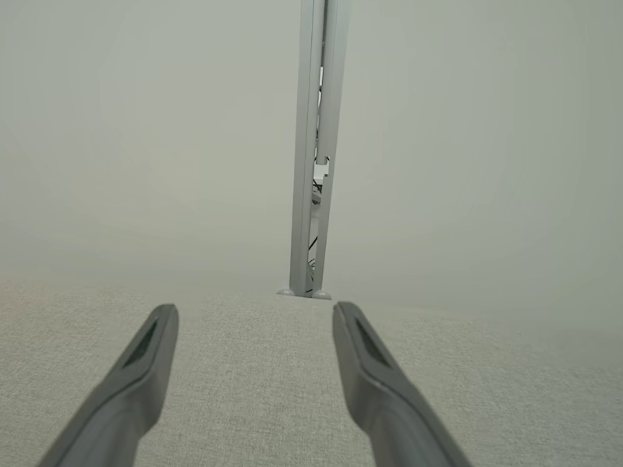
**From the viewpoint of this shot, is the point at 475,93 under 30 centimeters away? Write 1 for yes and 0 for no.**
0

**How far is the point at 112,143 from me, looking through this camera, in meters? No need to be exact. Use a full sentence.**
From the viewpoint of this photo, the point at 112,143 is 0.73 meters away.

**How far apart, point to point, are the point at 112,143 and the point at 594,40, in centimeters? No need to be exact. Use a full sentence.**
The Euclidean distance from the point at 112,143 to the point at 594,40 measures 81 centimeters.

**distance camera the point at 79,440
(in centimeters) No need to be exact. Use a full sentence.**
Relative to the camera, the point at 79,440 sits at a depth of 6 centimeters.

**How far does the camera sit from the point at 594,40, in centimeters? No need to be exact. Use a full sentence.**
The camera sees the point at 594,40 at a depth of 65 centimeters.

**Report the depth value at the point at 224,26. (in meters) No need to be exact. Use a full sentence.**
From where the picture was taken, the point at 224,26 is about 0.67 meters away.

